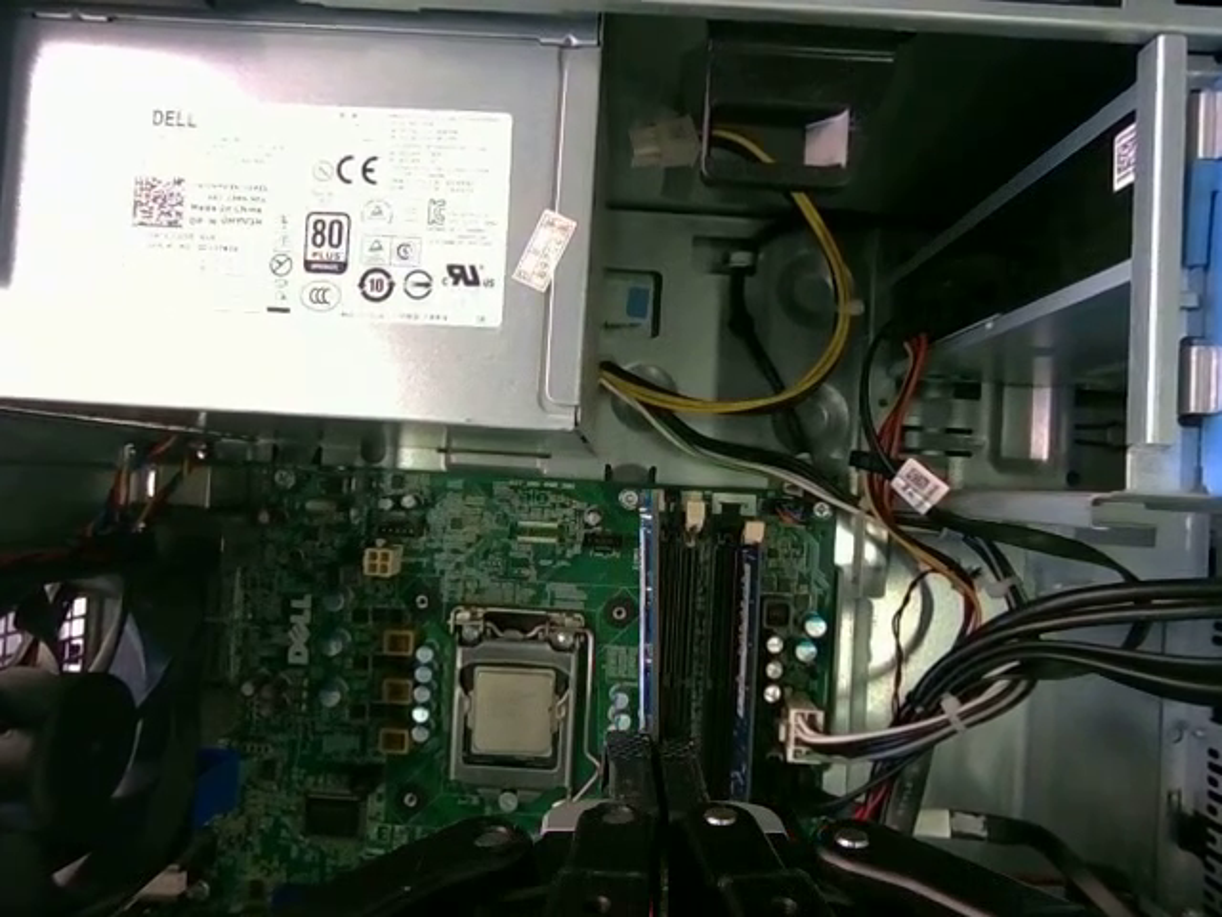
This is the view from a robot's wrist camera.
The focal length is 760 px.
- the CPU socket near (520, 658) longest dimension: 2.6 inches
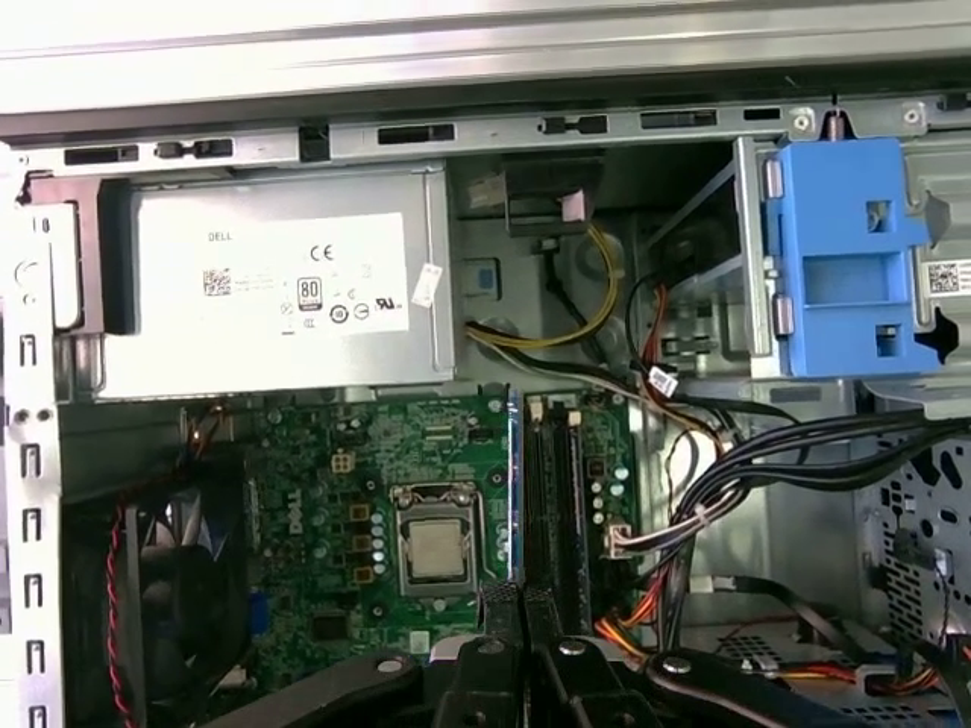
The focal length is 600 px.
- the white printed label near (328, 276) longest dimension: 3.0 inches
